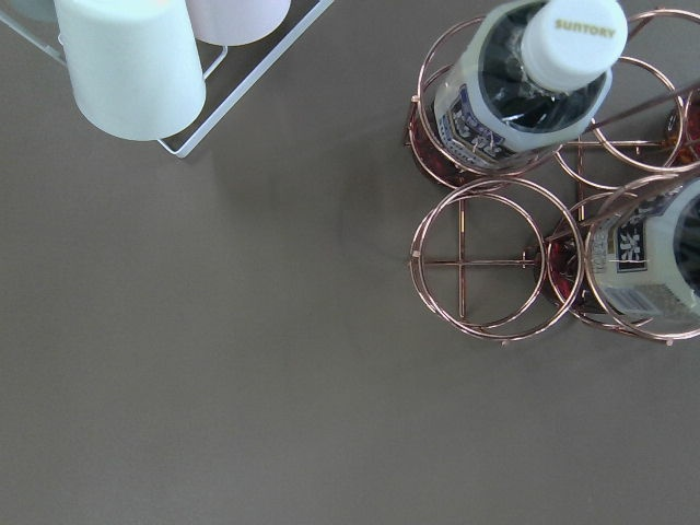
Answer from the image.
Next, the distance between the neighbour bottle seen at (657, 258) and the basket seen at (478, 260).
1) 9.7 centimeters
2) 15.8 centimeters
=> 2) 15.8 centimeters
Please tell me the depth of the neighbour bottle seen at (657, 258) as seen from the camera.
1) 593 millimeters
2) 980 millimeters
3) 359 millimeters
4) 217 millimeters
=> 4) 217 millimeters
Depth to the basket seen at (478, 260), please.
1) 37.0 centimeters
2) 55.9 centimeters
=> 1) 37.0 centimeters
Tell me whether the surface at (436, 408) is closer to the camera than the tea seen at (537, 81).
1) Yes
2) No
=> 2) No
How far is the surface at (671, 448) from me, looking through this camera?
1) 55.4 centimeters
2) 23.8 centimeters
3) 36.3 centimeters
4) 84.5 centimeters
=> 3) 36.3 centimeters
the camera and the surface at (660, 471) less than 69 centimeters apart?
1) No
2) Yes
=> 2) Yes
